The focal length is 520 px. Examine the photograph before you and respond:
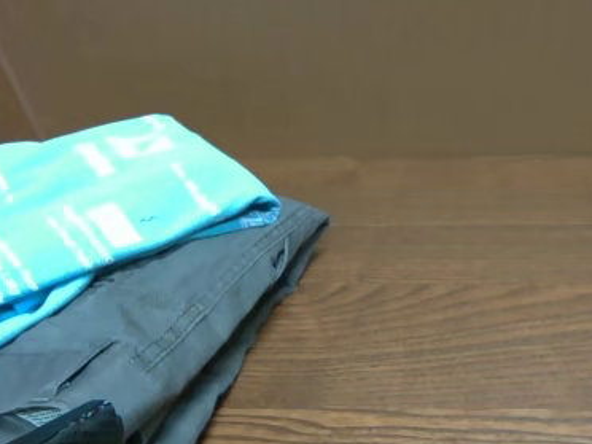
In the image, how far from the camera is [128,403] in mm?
236

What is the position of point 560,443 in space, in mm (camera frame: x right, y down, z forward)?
(143, 120, 256)

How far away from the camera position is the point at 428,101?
56.5cm

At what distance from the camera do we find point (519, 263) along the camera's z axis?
39.9 centimetres

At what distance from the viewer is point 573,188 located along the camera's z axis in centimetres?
49.7

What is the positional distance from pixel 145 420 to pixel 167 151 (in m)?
0.225

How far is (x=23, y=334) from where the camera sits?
29.4 cm

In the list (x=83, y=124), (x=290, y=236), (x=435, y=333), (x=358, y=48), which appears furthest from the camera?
(x=83, y=124)

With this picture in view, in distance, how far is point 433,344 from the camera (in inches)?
13.14

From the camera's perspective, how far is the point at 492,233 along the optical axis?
444 millimetres

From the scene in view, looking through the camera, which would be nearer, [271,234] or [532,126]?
[271,234]

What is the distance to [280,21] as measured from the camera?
0.549 metres

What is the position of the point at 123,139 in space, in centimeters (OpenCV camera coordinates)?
(-13.2, -6.4, 43.1)

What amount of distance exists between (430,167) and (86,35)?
1.300 feet

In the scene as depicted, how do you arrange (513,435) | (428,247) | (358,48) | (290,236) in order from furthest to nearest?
(358,48), (428,247), (290,236), (513,435)

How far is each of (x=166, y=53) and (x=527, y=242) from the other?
425 millimetres

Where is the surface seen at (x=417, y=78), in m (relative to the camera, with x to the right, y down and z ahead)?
(0.133, -0.155, 0.554)

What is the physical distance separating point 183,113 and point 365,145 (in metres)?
0.212

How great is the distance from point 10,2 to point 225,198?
389 millimetres

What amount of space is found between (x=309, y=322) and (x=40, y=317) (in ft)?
0.539

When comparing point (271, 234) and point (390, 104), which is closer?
point (271, 234)

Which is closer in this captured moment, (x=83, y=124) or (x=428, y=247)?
(x=428, y=247)

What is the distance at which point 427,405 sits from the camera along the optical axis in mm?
292
